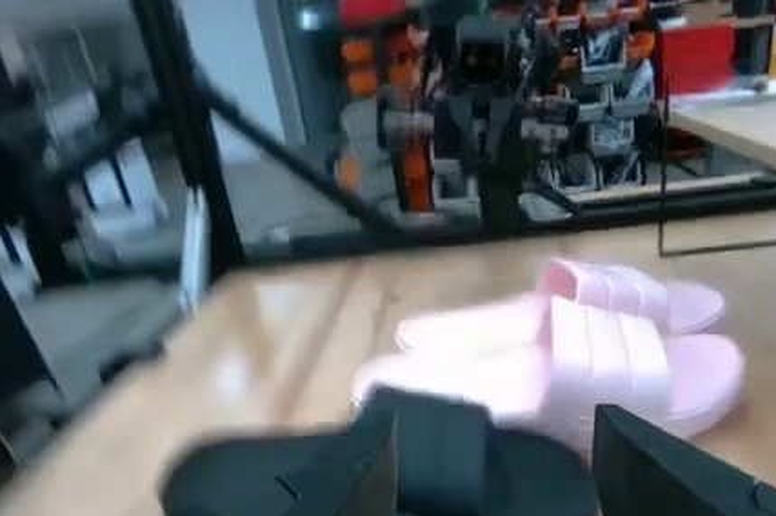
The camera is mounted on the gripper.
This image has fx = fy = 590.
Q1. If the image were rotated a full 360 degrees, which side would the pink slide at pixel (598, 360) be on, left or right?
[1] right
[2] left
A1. 1

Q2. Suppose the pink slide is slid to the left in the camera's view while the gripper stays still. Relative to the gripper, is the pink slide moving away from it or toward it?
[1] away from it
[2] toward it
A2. 2

